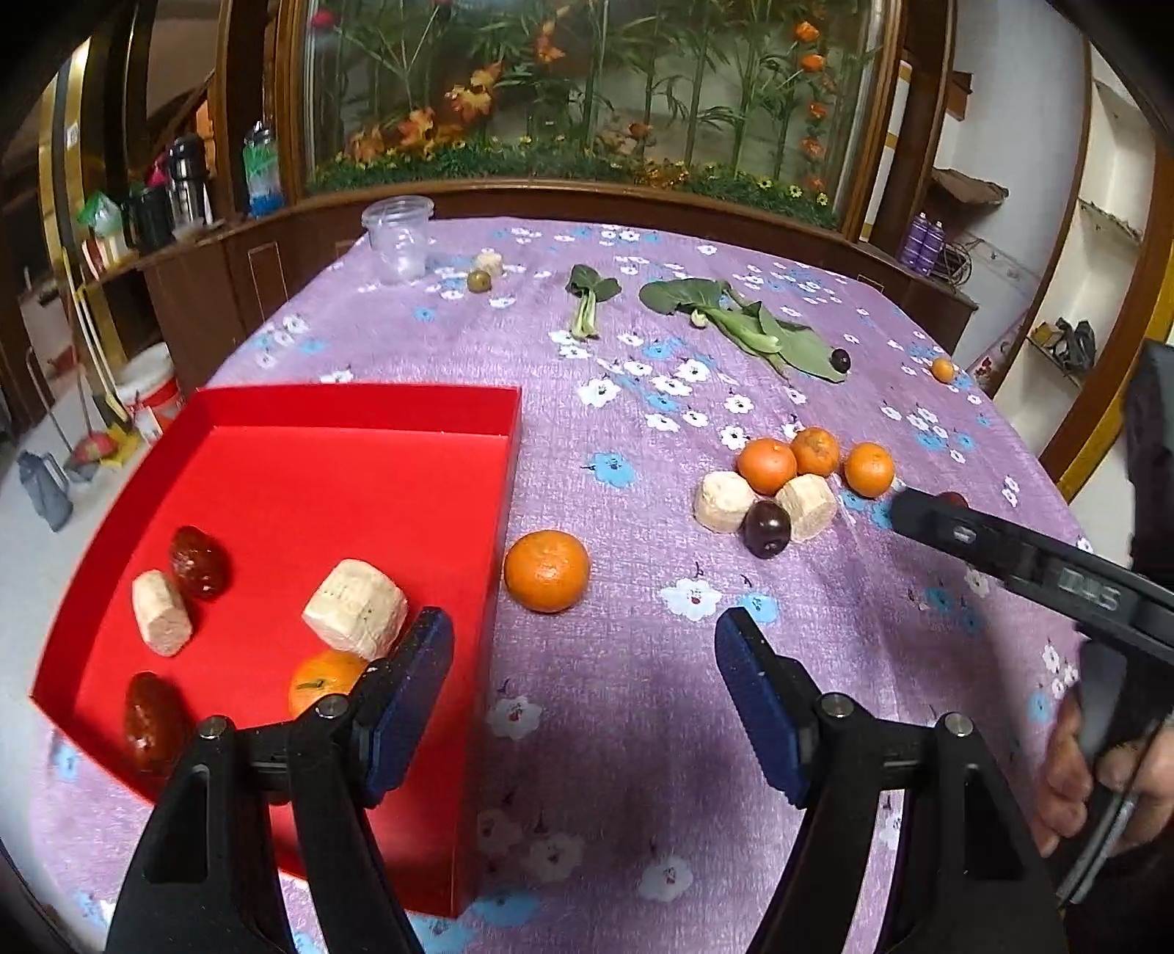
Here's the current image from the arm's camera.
Input: teleop here, will the orange at 548,564 fit between the pads at 1.9 centimetres open?
Output: Nope
Input: How far off is the dark fruit at 768,525 from whoever took this picture?
Output: Measured from the camera, the dark fruit at 768,525 is 20.2 centimetres away.
Input: distance from the orange at 548,564 to the dark fruit at 768,525?
Output: The real-world distance between the orange at 548,564 and the dark fruit at 768,525 is approximately 10.6 centimetres.
Input: Would you say the red tray or the orange at 548,564 is farther from the camera?
Output: Of the red tray and the orange at 548,564, the more remote from the camera is the red tray.
